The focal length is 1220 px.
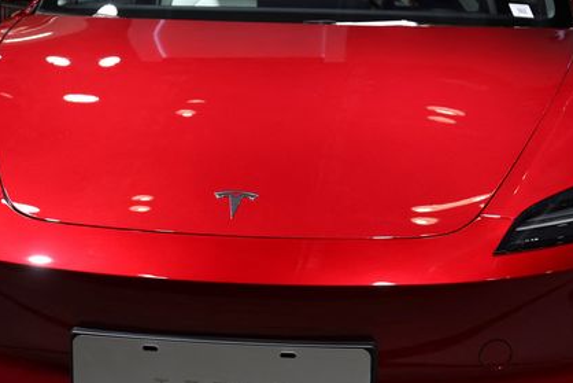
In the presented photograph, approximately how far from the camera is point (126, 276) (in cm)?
154

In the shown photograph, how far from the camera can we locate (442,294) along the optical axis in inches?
60.3

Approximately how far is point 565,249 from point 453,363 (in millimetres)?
218

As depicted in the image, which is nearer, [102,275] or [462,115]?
[102,275]

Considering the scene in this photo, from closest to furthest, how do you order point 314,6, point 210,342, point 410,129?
point 210,342 → point 410,129 → point 314,6

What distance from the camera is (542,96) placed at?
1894 mm

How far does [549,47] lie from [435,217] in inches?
27.0

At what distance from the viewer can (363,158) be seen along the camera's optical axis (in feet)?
5.70

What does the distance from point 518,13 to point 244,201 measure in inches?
39.7

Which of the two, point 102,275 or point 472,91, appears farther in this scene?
point 472,91

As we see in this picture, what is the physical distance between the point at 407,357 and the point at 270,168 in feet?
1.14

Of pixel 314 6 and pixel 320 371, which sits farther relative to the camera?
pixel 314 6

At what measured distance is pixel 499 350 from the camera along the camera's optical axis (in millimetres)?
1557

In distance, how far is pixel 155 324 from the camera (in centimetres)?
154

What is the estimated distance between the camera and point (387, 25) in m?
2.33

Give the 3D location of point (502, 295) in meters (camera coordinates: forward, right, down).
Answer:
(1.55, 0.28, 0.13)

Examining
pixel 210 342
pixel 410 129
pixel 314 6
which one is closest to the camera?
pixel 210 342

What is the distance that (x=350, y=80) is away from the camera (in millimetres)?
1969

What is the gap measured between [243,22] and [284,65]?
325mm

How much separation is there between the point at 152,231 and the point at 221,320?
162 mm

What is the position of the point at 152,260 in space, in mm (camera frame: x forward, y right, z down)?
(1555, -170, 87)

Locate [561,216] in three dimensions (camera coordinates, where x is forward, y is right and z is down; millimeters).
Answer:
(1640, 373, 33)

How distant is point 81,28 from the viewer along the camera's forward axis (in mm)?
2274
